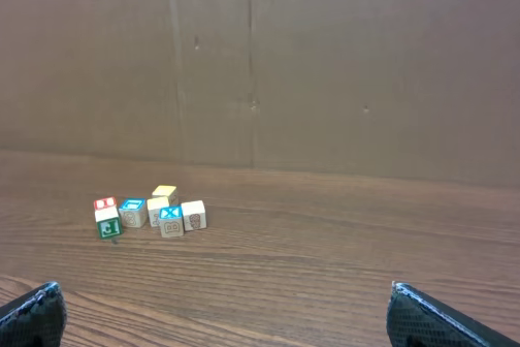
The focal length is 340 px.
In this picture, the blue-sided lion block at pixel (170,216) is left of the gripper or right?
left

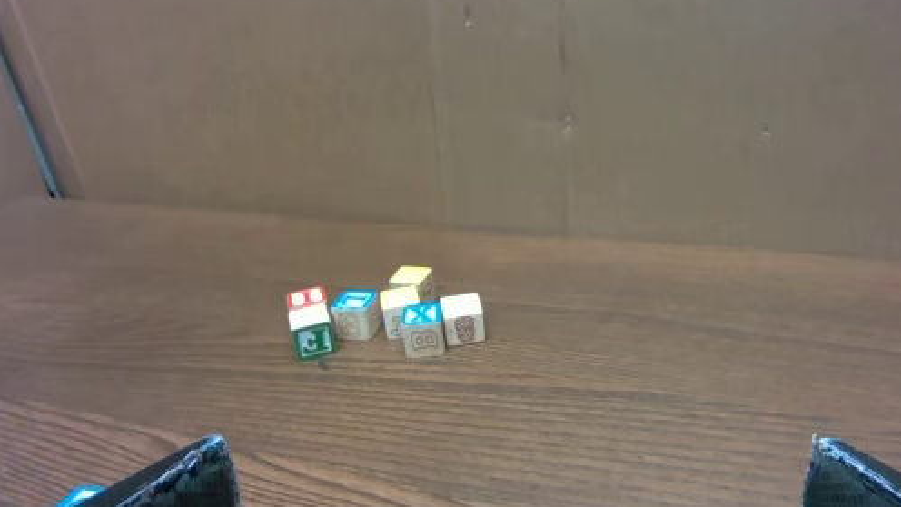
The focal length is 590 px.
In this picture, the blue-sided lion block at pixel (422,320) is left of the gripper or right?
left

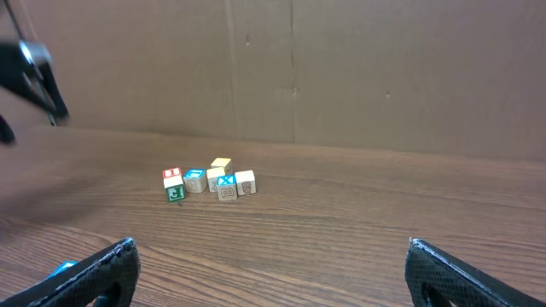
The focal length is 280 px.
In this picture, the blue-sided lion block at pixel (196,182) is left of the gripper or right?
left

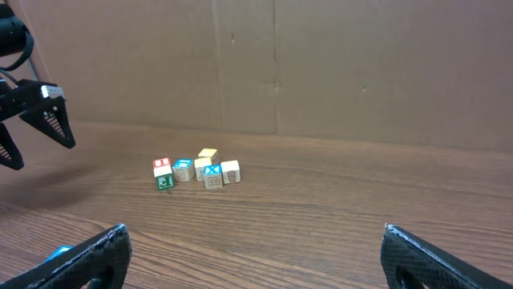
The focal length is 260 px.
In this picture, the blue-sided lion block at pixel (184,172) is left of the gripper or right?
left

